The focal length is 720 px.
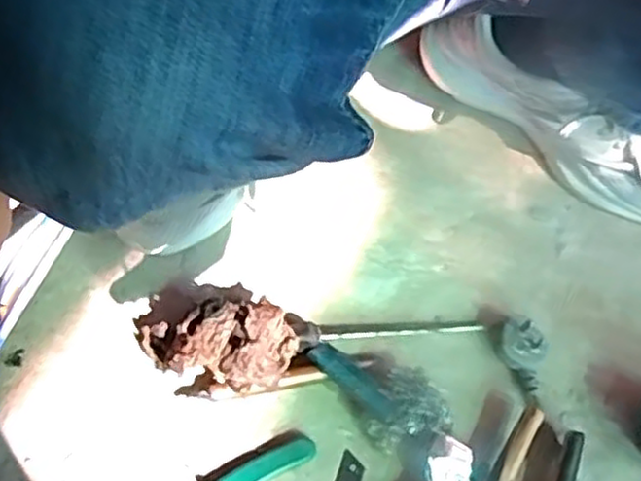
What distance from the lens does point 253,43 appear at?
246 mm

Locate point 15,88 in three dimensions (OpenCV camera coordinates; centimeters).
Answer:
(-10.0, -5.0, 21.9)

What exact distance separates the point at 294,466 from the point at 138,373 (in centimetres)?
14.1

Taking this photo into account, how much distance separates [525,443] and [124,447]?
298mm

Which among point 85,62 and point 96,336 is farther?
point 96,336

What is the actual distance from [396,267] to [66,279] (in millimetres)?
287

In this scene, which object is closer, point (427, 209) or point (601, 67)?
point (601, 67)

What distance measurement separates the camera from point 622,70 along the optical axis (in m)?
0.60

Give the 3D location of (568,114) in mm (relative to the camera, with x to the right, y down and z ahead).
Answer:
(196, -105, 640)

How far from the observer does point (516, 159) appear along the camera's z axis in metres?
0.71

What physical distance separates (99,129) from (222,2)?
0.191 ft

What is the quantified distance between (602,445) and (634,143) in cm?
24.6

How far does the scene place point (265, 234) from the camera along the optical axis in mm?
650

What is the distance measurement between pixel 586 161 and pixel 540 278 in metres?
0.11

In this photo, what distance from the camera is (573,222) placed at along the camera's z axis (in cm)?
69.5

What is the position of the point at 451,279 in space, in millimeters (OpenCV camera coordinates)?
(107, 33, 657)

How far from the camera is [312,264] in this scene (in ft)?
2.15

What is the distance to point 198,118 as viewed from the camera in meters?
0.23

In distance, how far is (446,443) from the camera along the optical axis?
0.57 meters

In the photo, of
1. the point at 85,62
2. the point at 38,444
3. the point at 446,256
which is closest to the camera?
the point at 85,62

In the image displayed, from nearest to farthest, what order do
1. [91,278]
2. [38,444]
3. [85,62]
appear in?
[85,62], [38,444], [91,278]

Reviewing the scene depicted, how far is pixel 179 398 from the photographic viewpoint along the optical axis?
1.862 feet

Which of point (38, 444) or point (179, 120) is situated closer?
point (179, 120)
